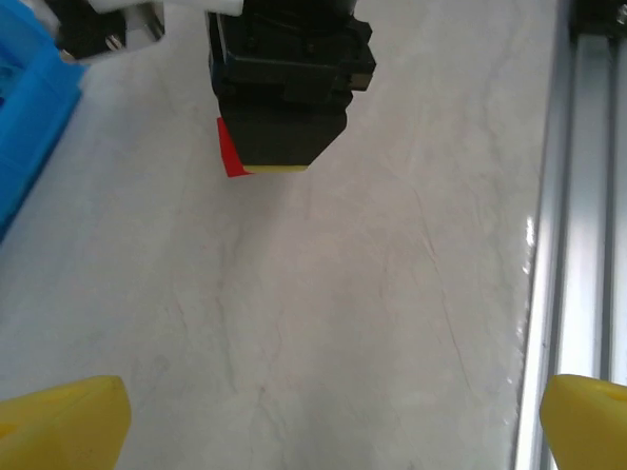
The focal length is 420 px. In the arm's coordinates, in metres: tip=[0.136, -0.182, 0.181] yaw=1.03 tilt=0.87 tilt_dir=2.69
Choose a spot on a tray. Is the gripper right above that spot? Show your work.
Tray: pixel (26, 114)
Where the gripper would land: (364, 413)
Offset right in the image ≈ -0.239 m
Offset up in the image ≈ 0.206 m
Image right, in the arm's axes = (cos(yaw), sin(yaw)) = (cos(1.03), sin(1.03)) = (0.515, 0.857)
Image up, in the arm's axes = (-sin(yaw), cos(yaw)) = (-0.857, 0.515)
Move = offset right × image right + offset up × image up = -0.239 × (0.515, 0.857) + 0.206 × (-0.857, 0.515) = (-0.300, -0.099) m
Goal = tip + move = (0.136, -0.182) + (-0.300, -0.099) = (-0.164, -0.281) m
Distance to move = √((-0.300)² + (-0.099)²) = 0.316 m
Lined up (within 0.02 m)? 0.316 ≥ 0.02, so no
